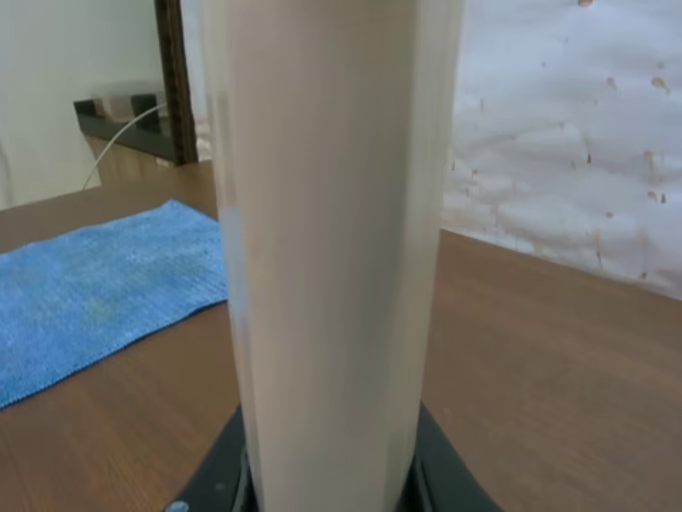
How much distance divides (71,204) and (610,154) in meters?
0.732

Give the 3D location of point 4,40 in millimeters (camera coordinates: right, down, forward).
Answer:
(-1054, -675, 1419)

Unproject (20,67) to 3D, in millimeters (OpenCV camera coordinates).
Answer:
(-1037, -609, 1465)

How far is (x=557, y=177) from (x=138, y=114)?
4.357 ft

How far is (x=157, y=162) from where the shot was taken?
122.4cm

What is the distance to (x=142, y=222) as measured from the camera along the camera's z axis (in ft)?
2.083

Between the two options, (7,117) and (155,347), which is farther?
(7,117)

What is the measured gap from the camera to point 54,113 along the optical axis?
156.1 centimetres

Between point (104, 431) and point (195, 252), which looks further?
point (195, 252)

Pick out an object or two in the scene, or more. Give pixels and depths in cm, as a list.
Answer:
- white barrel (330,226): 5.1 cm

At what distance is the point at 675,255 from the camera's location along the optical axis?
1.392 feet

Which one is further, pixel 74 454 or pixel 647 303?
pixel 647 303

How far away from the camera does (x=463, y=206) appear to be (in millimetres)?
564

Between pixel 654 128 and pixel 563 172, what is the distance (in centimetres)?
8.4

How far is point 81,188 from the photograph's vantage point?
1675mm

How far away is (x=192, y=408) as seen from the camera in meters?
0.324

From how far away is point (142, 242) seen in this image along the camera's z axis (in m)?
0.572

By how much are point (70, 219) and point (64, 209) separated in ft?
0.170
